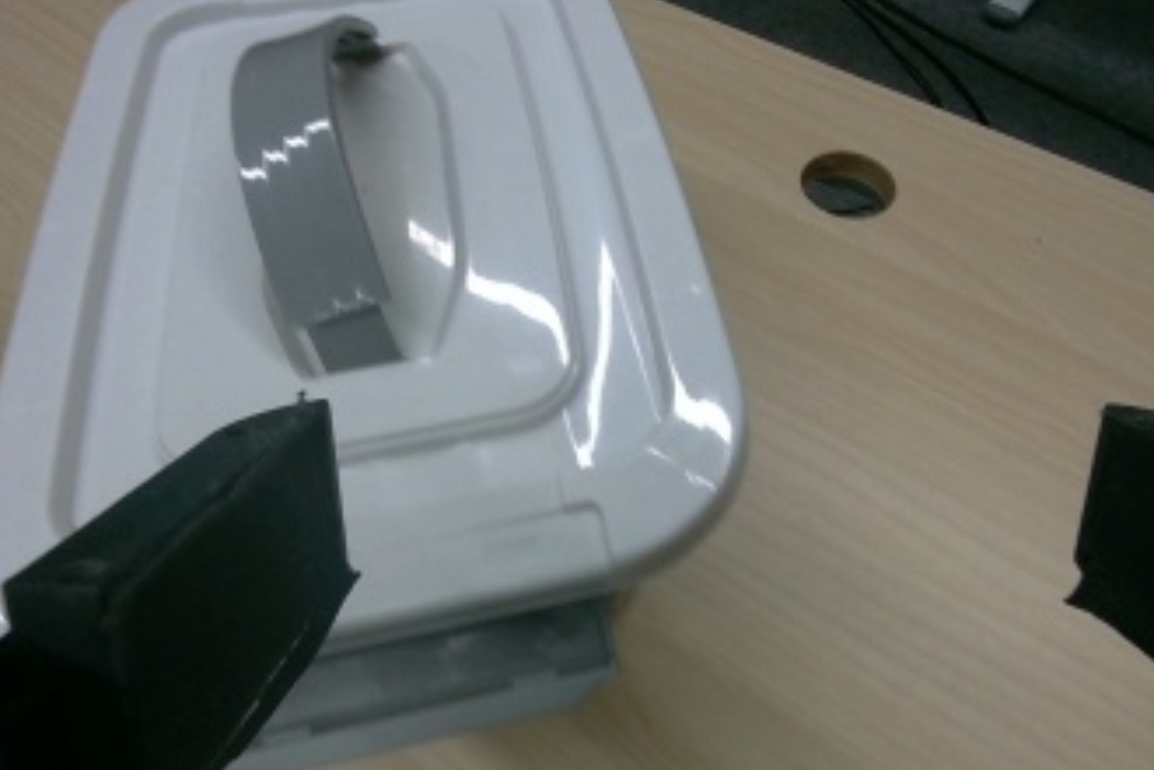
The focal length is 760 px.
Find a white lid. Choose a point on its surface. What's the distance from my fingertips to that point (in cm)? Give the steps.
Where the fingertips would meet: at (699, 418), depth ≈ 11.2 cm
White lid: at (540, 442), depth ≈ 18.1 cm
Forward = object depth − fingertip depth = 18.1 − 11.2 = 6.9 cm
Right of the fingertips ≈ -3.2 cm
Down from the fingertips ≈ 1.0 cm
Total distance = √(forward² + right² + down²) = √(6.9² + (-3.2)² + 1.0²) = 7.7 cm
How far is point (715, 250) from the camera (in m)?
0.37
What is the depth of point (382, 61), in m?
0.24
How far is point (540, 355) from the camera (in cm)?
19.1
